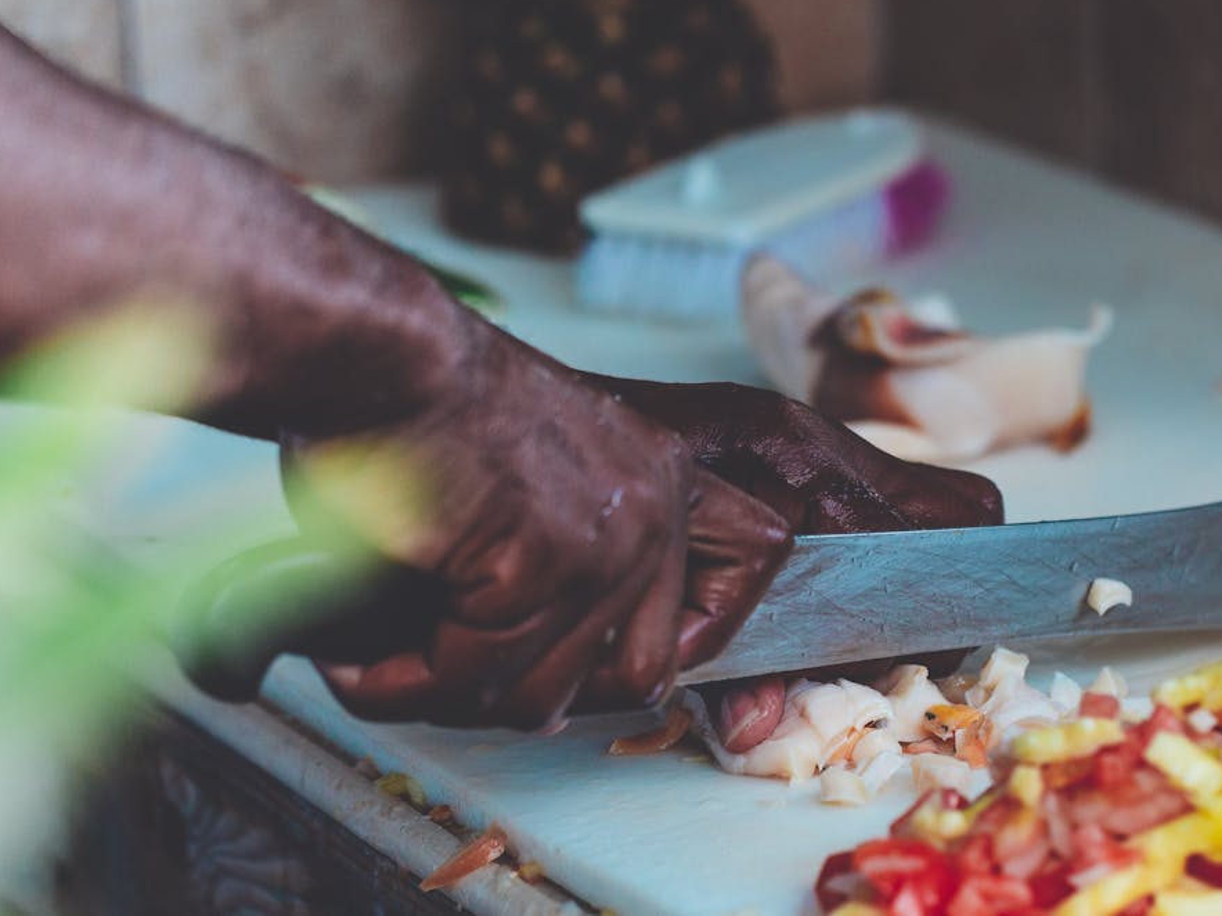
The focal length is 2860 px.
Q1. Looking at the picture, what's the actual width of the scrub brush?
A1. 7 centimetres

